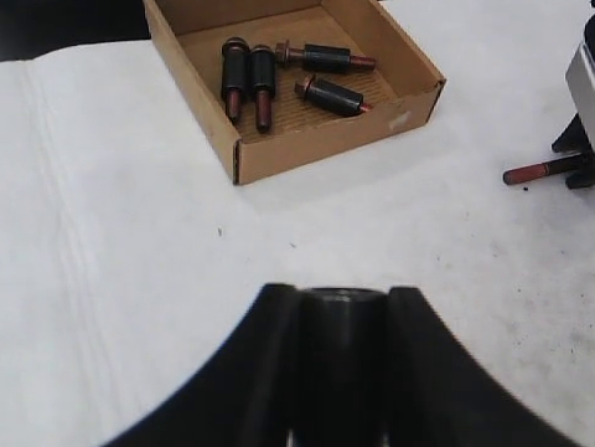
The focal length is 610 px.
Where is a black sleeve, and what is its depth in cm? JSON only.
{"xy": [336, 392], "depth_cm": 10.8}
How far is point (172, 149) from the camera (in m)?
0.386
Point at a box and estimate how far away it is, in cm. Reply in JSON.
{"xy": [334, 137], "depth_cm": 38.4}
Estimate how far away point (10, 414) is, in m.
0.273
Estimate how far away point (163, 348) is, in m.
0.302
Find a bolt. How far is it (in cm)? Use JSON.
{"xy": [544, 169], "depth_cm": 41.1}
